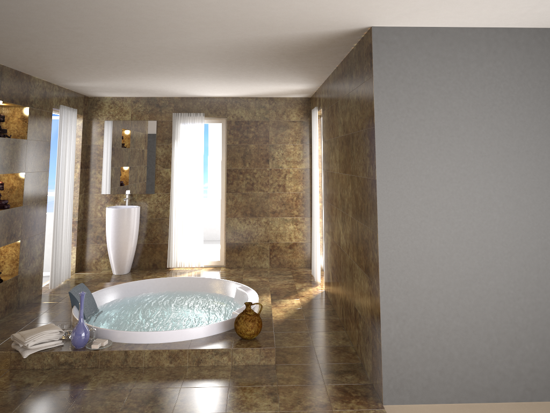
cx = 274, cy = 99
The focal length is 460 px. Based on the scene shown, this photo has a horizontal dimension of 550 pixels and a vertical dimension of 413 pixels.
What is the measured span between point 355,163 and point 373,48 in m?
1.05

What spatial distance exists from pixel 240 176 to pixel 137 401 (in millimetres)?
3980

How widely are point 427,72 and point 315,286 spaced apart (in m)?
3.58

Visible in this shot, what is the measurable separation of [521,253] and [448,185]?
0.66 metres

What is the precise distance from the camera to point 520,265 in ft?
10.3

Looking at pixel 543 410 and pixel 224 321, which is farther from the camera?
pixel 224 321

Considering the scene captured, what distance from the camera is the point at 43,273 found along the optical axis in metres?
6.35

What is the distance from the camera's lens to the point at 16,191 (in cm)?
502

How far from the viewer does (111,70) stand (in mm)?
4891

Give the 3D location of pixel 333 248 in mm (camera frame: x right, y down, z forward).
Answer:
(622, 1589, 4952)

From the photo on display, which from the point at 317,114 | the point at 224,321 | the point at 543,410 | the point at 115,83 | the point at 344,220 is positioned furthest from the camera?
the point at 317,114

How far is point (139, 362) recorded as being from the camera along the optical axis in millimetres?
3534

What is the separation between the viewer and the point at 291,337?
4.11 meters

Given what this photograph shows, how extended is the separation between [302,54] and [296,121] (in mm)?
2965

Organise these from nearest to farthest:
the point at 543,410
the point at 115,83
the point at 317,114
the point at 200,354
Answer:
1. the point at 543,410
2. the point at 200,354
3. the point at 115,83
4. the point at 317,114

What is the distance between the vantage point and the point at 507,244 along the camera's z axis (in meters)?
3.14

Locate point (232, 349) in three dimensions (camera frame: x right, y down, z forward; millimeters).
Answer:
(-329, 1923, 3572)

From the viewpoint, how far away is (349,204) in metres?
4.06

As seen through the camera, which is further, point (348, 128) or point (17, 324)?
point (17, 324)

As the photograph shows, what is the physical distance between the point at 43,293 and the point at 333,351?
3636mm

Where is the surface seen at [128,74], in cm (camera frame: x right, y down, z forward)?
(-163, -28, 514)

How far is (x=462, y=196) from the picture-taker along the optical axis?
3.17m
